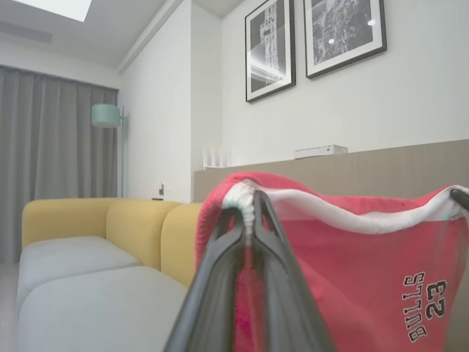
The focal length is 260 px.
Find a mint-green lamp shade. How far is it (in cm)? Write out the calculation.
Pixel: (105, 112)
Edge pixels: (91, 115), (120, 115)
Apparent size = 120 - 91 = 29 px
Real size ≈ 30.1 cm
Depth = focal length × real size / apparent size = 260 × 30.1 / 29 = 269.9 cm
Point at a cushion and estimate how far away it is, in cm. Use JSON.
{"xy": [100, 315], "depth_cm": 80.8}
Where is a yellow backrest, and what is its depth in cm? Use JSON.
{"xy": [178, 233], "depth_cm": 132.3}
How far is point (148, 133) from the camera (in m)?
2.502
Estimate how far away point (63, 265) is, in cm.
134.7
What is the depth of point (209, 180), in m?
1.696
